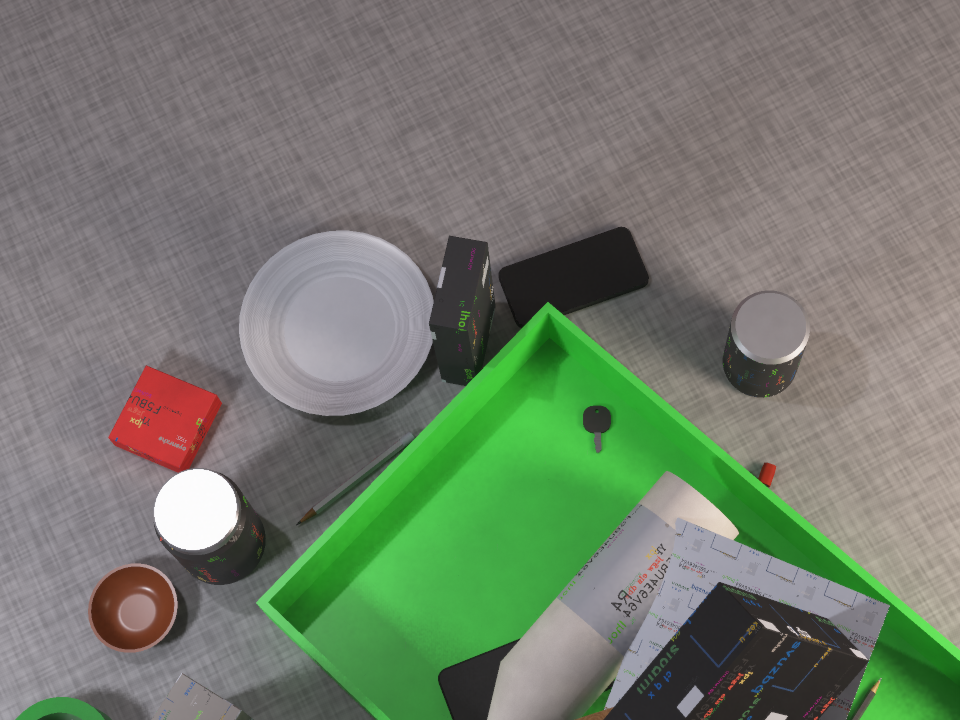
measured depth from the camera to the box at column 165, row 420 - 176 centimeters
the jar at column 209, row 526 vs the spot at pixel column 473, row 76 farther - the spot at pixel column 473, row 76
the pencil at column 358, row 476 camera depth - 175 centimeters
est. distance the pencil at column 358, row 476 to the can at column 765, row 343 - 42 centimeters
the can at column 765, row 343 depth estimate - 167 centimeters
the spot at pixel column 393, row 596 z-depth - 172 centimeters
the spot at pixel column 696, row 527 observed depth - 159 centimeters
